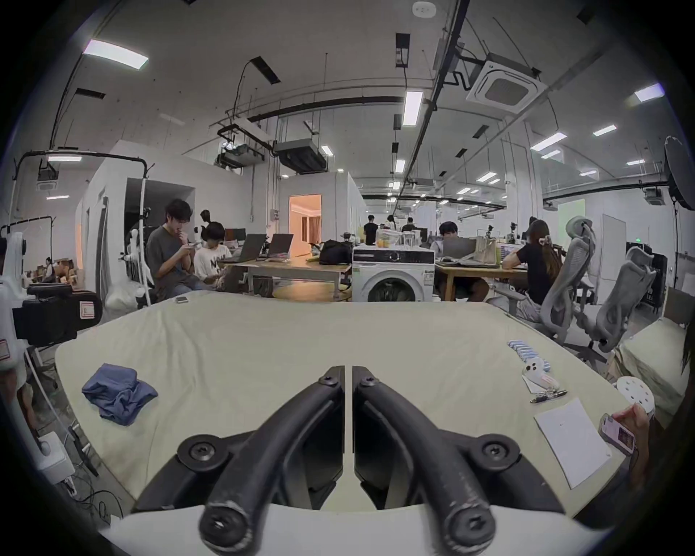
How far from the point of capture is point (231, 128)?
3410 millimetres

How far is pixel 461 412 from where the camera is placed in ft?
1.07

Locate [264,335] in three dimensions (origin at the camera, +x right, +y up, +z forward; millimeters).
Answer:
(-301, -207, 685)

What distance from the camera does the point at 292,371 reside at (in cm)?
49.5

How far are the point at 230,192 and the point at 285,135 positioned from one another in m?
2.61

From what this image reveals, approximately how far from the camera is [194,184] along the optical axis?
12.529 ft

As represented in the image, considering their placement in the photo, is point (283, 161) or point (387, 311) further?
point (283, 161)

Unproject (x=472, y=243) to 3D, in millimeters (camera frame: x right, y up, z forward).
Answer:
(1058, 298, 1519)

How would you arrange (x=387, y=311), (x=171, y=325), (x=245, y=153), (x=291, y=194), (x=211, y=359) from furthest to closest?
(x=291, y=194) → (x=245, y=153) → (x=387, y=311) → (x=171, y=325) → (x=211, y=359)

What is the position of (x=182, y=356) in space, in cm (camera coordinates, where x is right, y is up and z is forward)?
(-51.0, -24.1, 47.4)

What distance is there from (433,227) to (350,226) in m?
3.37

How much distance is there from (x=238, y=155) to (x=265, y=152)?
3.608ft

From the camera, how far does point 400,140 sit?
661.4 cm

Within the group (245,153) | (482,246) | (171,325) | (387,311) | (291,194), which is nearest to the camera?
(171,325)

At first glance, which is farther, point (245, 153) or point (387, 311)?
point (245, 153)

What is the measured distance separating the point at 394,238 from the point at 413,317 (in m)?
0.79

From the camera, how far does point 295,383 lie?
44.5 cm

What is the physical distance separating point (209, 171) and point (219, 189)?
63.1 centimetres

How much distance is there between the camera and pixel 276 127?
4.93m

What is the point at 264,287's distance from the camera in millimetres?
1816

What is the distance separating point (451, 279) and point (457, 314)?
21.43 inches

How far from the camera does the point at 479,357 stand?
52.3cm

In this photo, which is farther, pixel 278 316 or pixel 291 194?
pixel 291 194
